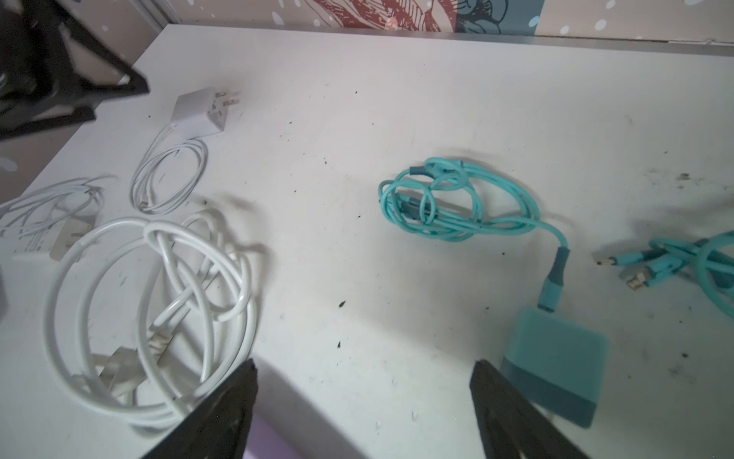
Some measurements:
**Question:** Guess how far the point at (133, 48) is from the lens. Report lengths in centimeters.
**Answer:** ~48.5 cm

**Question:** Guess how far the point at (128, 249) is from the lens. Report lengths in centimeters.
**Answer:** ~23.8 cm

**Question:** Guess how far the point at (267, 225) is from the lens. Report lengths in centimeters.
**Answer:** ~25.1 cm

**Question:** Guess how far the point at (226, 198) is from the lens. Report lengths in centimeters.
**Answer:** ~27.7 cm

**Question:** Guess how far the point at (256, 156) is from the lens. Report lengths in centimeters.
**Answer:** ~28.9 cm

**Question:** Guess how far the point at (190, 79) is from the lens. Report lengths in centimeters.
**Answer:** ~38.1 cm

